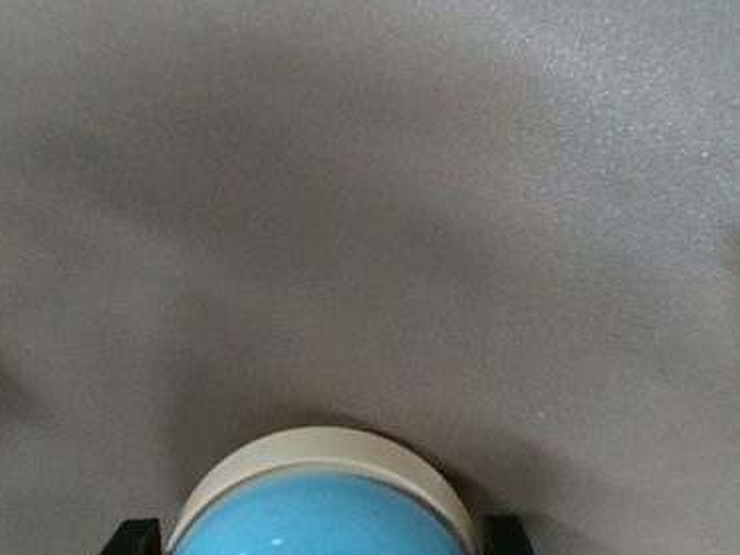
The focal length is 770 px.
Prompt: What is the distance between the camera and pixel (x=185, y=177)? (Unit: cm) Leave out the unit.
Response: 14.3

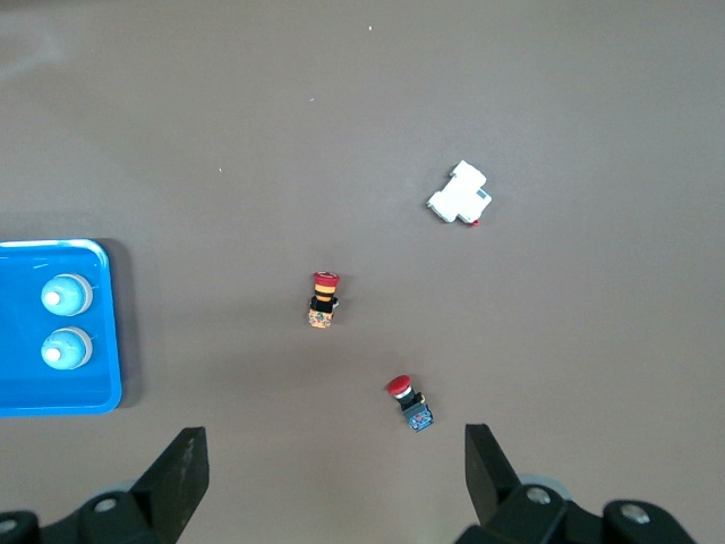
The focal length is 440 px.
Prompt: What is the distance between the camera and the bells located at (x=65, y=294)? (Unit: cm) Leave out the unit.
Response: 62.7

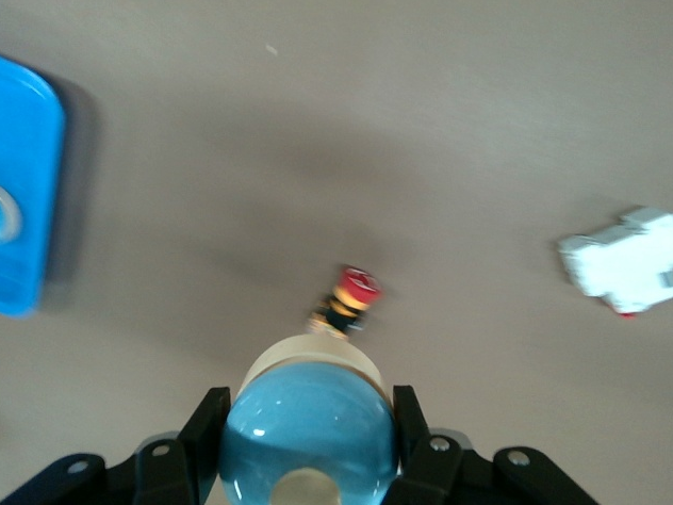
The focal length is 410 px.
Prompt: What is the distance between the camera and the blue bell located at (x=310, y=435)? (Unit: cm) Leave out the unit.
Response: 12.3

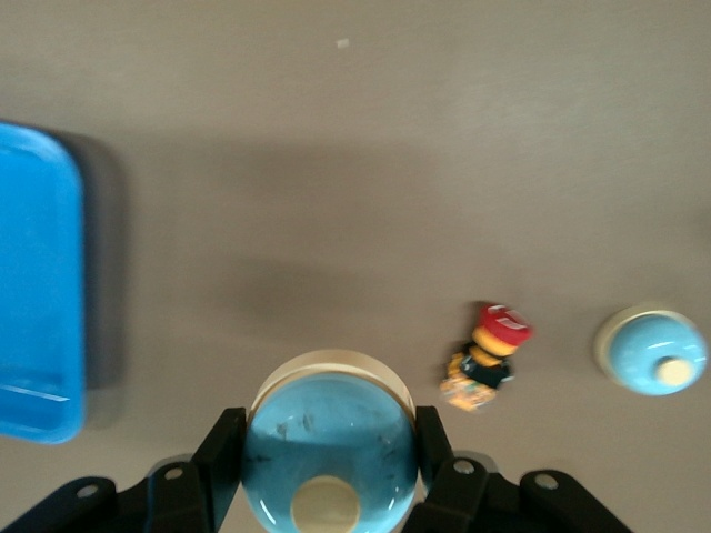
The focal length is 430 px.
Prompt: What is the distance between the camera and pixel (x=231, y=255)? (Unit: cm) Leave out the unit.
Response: 33.4

